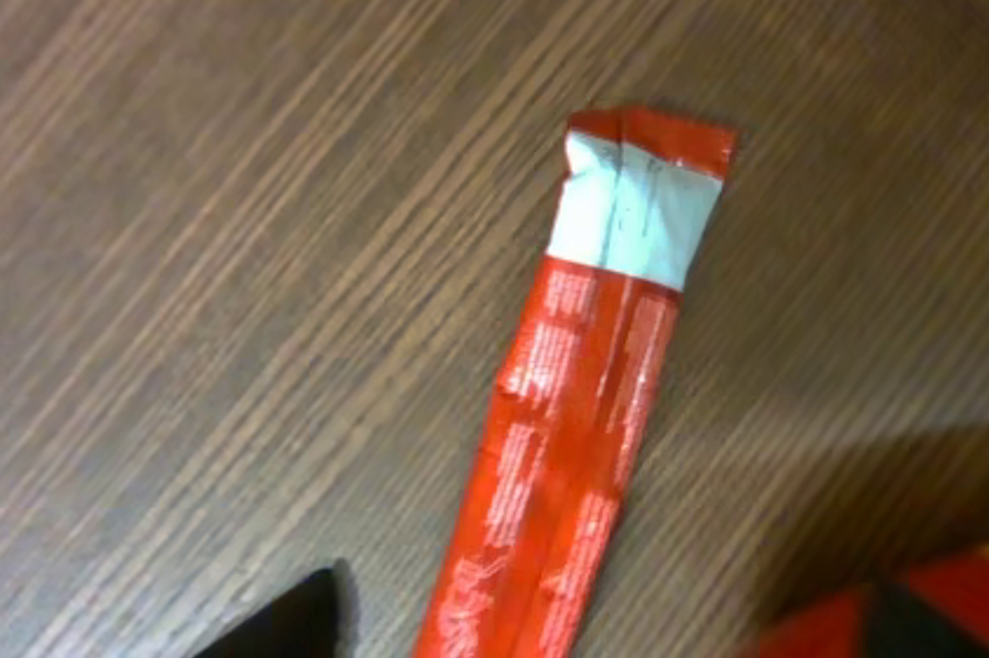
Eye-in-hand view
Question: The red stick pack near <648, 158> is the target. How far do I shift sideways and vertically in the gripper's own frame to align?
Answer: right 9 mm, then up 39 mm

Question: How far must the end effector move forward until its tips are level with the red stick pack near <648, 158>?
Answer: approximately 80 mm

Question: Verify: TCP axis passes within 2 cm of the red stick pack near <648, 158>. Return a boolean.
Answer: false

